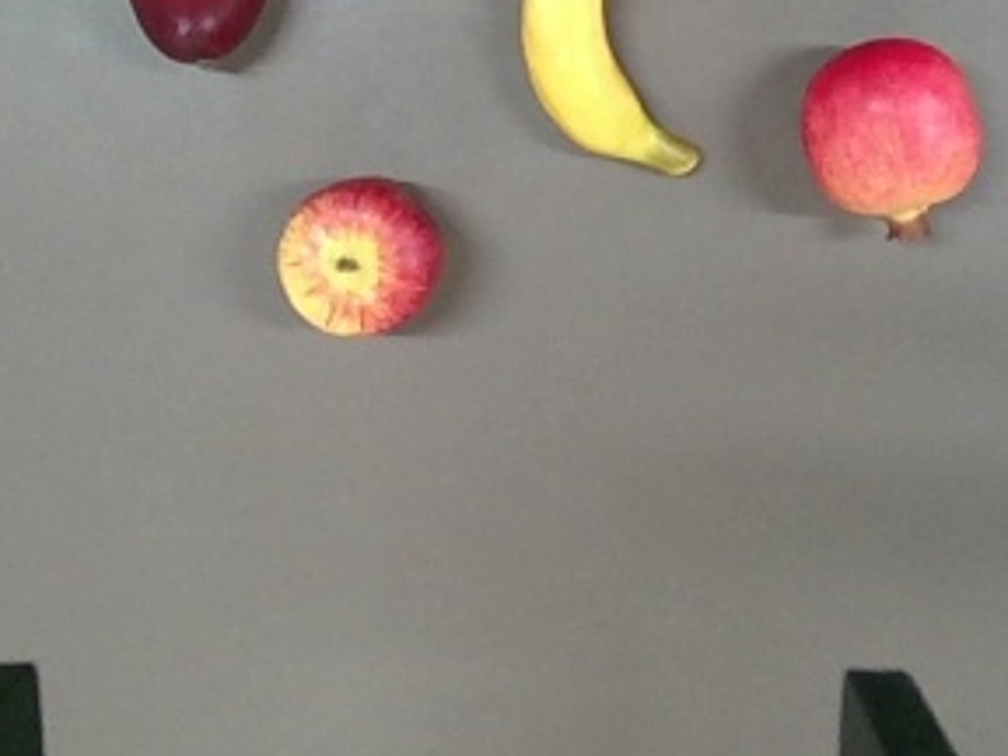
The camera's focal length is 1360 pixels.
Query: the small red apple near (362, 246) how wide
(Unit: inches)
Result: That'd be about 2.8in.
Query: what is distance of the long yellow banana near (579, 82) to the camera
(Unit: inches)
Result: Roughly 23.6in from the viewpoint.
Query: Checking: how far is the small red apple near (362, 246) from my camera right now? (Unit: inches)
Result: Its depth is about 22.9in.
